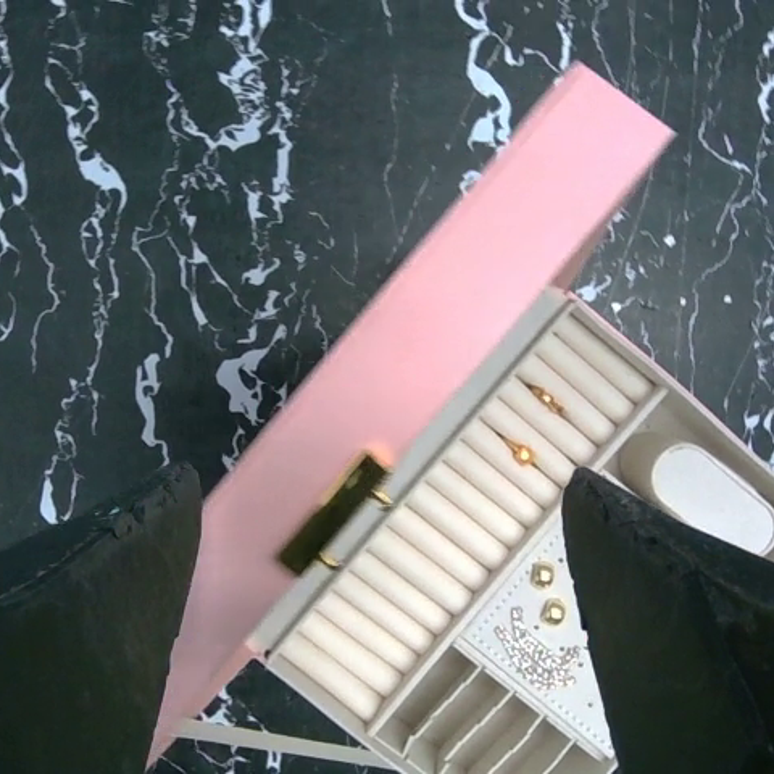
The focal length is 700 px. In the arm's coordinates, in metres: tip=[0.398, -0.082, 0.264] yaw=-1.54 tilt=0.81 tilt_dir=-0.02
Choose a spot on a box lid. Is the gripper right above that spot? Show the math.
Box lid: at (510, 242)
Going straight down, the gripper lands at: (378, 474)
Gap right in the picture ≈ 0.030 m
Gap up in the picture ≈ 0.050 m
Picture right, in the arm's axes = (cos(yaw), sin(yaw)) = (cos(-1.54), sin(-1.54)) = (0.031, -1.000)
Picture up, in the arm's axes = (-sin(yaw), cos(yaw)) = (1.000, 0.031)
Move = gap right × picture right + gap up × picture up = 0.030 × (0.031, -1.000) + 0.050 × (1.000, 0.031) = (0.051, -0.028) m
New position = tip + move = (0.398, -0.082) + (0.051, -0.028) = (0.449, -0.110) m
Length of the move = √(0.051² + (-0.028)²) = 0.058 m
Lined up (within 0.02 m)? 0.058 ≥ 0.02, so no
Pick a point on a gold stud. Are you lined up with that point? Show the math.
Gold stud: at (552, 613)
Going straight down, the gripper lands at: (378, 474)
Gap right in the picture ≈ 0.089 m
Gap up in the picture ≈ -0.100 m
Picture right, in the arm's axes = (cos(yaw), sin(yaw)) = (cos(-1.54), sin(-1.54)) = (0.031, -1.000)
Picture up, in the arm's axes = (-sin(yaw), cos(yaw)) = (1.000, 0.031)
Move = gap right × picture right + gap up × picture up = 0.089 × (0.031, -1.000) + (-0.100) × (1.000, 0.031) = (-0.097, -0.092) m
New position = tip + move = (0.398, -0.082) + (-0.097, -0.092) = (0.301, -0.174) m
Length of the move = √((-0.097)² + (-0.092)²) = 0.134 m
Lined up (within 0.02 m)? 0.134 ≥ 0.02, so no
